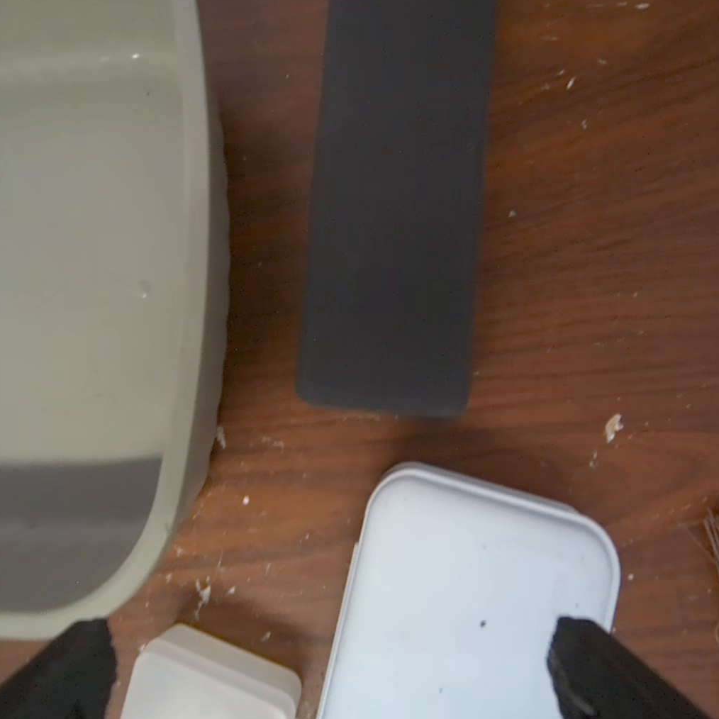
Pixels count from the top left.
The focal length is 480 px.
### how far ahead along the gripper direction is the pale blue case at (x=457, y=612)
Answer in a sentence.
The fingertips would draw level with the pale blue case at (x=457, y=612) after a forward move of 5.6 cm.

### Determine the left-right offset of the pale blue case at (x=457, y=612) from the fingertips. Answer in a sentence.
Laterally, the pale blue case at (x=457, y=612) lies away from the gripper tips by 5.3 cm to the right.

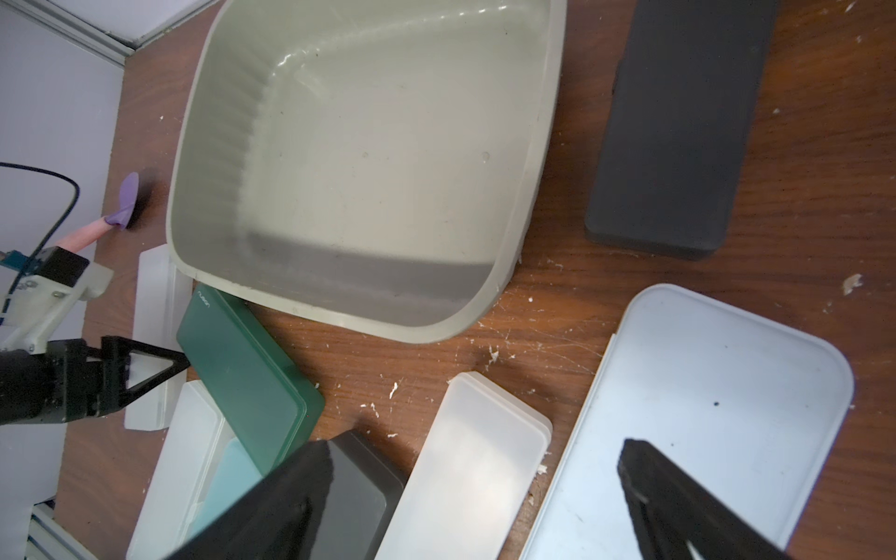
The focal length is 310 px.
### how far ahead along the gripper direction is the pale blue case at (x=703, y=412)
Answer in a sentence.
The fingertips would draw level with the pale blue case at (x=703, y=412) after a forward move of 4.4 cm.

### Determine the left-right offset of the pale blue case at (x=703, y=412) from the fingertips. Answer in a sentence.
Laterally, the pale blue case at (x=703, y=412) lies away from the gripper tips by 11.3 cm to the right.

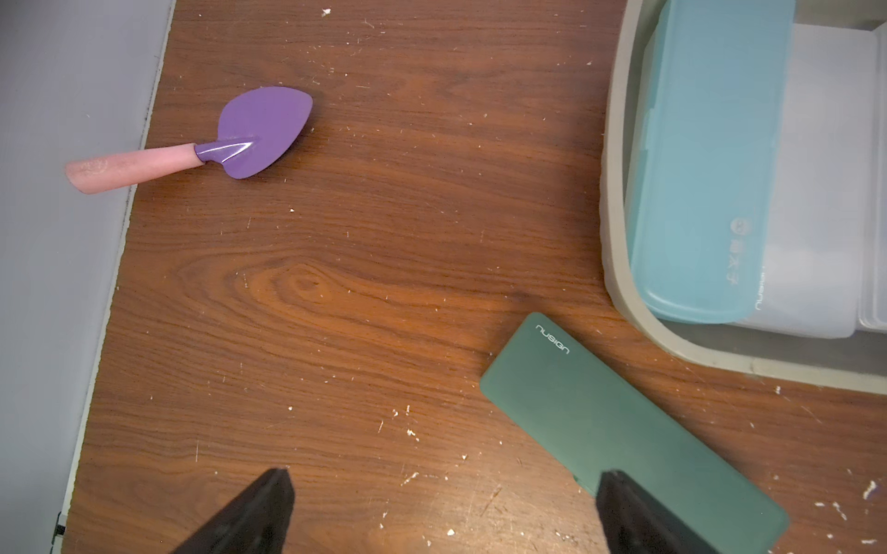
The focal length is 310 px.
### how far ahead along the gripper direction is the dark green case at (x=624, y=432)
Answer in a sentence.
The fingertips would draw level with the dark green case at (x=624, y=432) after a forward move of 8.3 cm.

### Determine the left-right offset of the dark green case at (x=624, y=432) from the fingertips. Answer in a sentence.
Laterally, the dark green case at (x=624, y=432) lies away from the gripper tips by 12.1 cm to the right.

